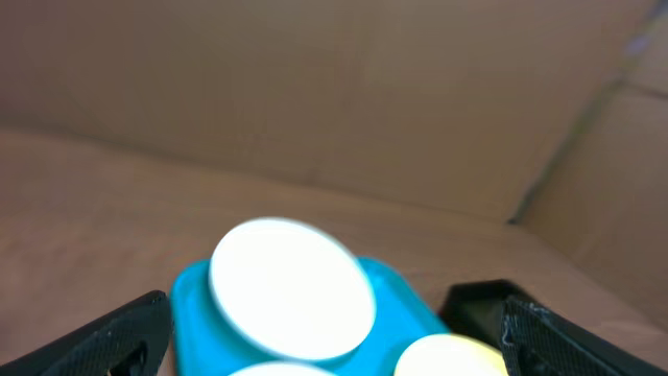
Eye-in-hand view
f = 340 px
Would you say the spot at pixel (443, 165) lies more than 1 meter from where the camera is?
no
